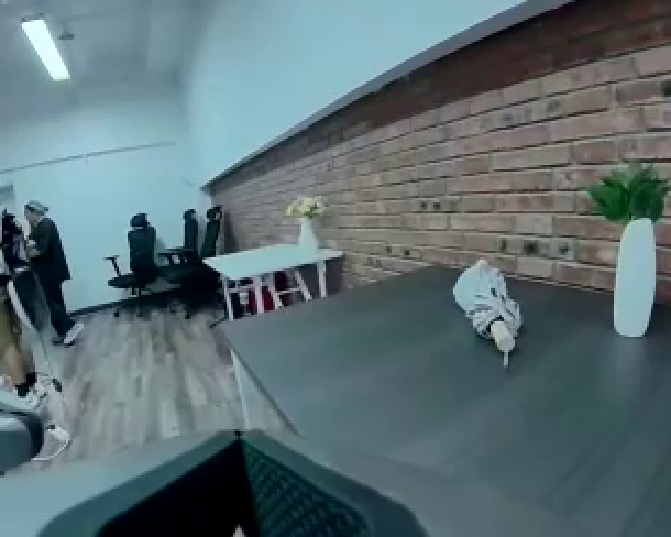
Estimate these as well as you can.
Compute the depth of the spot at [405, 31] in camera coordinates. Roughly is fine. Its depth is about 0.9m.
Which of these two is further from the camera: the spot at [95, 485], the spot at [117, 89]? The spot at [117, 89] is further away.
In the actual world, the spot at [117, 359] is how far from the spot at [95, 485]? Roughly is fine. Straight line: 3.0m.
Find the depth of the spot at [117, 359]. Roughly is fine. 2.3m from the camera.
